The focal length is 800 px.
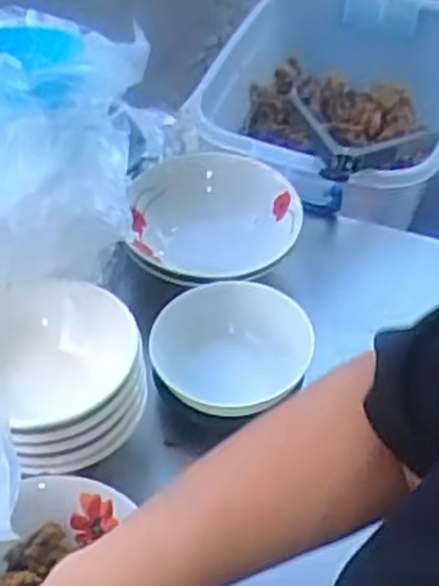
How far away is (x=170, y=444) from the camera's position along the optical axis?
588 mm

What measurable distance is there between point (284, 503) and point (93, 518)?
7.37 inches

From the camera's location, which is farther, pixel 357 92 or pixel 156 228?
pixel 357 92

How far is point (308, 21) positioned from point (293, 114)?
0.344ft

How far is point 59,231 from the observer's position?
49.3 cm

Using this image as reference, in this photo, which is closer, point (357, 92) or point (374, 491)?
point (374, 491)

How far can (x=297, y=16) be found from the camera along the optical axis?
965mm

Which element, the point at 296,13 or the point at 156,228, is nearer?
the point at 156,228

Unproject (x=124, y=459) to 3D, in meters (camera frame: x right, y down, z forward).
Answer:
(-0.069, 0.121, 0.570)

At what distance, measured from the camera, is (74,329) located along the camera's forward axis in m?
0.547

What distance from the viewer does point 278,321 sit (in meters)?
0.626

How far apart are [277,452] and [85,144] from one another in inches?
10.17

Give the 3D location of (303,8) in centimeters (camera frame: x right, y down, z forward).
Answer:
(9.2, -31.7, 96.9)

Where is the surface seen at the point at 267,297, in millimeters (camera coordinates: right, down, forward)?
(36, 4, 629)

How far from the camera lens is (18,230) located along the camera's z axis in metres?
0.474

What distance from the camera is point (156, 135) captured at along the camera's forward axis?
747mm

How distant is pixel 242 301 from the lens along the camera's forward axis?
2.066 ft

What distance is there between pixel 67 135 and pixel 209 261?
0.209 metres

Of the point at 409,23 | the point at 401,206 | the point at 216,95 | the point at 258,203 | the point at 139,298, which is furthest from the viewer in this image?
the point at 409,23

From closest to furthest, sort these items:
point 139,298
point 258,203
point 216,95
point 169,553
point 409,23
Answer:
point 169,553 → point 139,298 → point 258,203 → point 216,95 → point 409,23

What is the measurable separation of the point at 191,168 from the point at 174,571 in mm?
466

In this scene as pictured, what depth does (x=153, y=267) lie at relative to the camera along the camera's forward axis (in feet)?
2.105

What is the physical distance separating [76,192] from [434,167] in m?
0.387
